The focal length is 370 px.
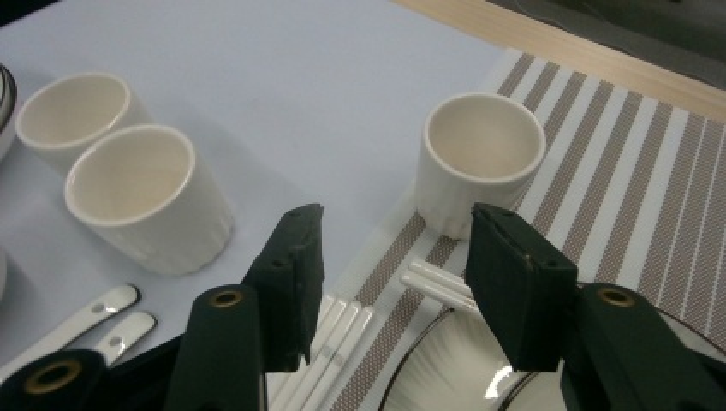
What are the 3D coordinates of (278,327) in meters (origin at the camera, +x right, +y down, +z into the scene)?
(-0.017, 0.024, 0.074)

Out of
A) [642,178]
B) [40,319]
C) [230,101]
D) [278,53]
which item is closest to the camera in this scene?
[40,319]

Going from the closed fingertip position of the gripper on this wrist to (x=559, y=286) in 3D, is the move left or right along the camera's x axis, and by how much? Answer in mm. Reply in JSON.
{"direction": "right", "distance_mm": 28}

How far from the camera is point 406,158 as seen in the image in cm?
27.4

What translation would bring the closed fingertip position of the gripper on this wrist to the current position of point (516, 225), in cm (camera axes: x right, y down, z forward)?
(2.7, -0.2, -2.5)

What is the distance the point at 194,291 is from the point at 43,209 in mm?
133

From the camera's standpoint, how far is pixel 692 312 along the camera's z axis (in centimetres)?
21.1

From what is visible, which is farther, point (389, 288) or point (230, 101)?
point (230, 101)

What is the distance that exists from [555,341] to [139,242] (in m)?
0.19

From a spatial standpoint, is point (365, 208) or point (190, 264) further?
point (365, 208)

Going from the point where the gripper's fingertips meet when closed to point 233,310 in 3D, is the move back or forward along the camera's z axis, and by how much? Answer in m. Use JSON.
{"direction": "back", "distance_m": 0.048}

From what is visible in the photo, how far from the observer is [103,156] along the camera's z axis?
0.20m

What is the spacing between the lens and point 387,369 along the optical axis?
0.650 ft

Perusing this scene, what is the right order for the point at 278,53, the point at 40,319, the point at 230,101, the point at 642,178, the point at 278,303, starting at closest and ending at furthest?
the point at 278,303 < the point at 40,319 < the point at 642,178 < the point at 230,101 < the point at 278,53

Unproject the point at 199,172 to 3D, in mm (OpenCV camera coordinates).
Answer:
(-84, -17, 191)

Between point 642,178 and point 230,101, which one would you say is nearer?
point 642,178

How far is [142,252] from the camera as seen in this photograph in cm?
19.5

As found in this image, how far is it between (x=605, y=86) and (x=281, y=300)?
1.128 ft

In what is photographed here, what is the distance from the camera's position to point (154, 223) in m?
0.18

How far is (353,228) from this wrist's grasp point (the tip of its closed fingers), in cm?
13.2

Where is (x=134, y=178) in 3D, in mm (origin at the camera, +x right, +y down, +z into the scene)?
(-132, -16, 215)

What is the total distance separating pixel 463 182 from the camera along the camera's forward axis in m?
0.19

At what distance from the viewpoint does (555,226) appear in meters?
0.24

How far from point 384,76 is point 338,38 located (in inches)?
2.70

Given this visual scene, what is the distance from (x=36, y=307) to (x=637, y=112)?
440 millimetres

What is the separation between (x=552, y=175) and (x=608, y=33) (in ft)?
4.68

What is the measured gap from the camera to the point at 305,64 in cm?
33.2
